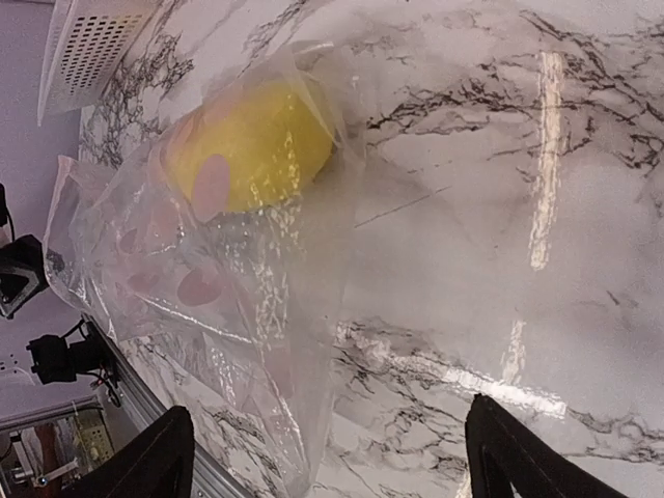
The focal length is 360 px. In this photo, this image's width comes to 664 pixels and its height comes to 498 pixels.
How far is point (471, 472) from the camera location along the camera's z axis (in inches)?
3.34

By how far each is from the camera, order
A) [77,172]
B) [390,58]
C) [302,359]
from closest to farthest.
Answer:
[390,58]
[302,359]
[77,172]

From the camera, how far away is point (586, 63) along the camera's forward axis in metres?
0.10

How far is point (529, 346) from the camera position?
4.82 inches

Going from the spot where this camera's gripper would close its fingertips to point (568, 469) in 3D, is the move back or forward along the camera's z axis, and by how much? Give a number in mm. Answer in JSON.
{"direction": "back", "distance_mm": 41}

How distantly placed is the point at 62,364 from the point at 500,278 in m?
0.70

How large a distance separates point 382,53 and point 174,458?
179 mm

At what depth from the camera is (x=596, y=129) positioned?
0.320ft

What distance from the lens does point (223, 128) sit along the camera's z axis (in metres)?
0.15

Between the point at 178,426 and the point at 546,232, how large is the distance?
0.14m

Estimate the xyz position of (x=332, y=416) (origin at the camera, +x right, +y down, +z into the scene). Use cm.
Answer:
(0.5, 10.2, 19.8)

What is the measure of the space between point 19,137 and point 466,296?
0.89 meters

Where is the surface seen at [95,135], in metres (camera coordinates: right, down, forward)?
(-0.389, -0.189, 0.507)

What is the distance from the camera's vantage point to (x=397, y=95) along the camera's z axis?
15.0cm

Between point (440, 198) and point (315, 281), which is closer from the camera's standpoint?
point (440, 198)

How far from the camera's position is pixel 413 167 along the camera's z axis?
0.492ft

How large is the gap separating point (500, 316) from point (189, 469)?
0.410 feet

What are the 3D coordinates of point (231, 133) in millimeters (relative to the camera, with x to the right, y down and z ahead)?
(-41, -51, 152)

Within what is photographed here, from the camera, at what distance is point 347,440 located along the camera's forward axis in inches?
7.56

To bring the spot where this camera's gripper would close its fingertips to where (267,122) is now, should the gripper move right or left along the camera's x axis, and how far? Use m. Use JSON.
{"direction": "left", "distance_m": 0.026}

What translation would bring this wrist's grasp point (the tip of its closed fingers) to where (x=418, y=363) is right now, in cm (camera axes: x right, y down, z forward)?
(4.3, 0.3, 6.4)

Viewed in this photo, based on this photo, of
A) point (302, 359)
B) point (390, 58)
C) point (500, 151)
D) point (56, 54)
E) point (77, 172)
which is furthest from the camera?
point (56, 54)

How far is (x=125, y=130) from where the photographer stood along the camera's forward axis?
1.284 feet

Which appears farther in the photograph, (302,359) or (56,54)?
(56,54)

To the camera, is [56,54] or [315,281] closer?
[315,281]

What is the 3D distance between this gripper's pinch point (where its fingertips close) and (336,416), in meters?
0.11

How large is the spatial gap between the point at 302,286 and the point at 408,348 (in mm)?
68
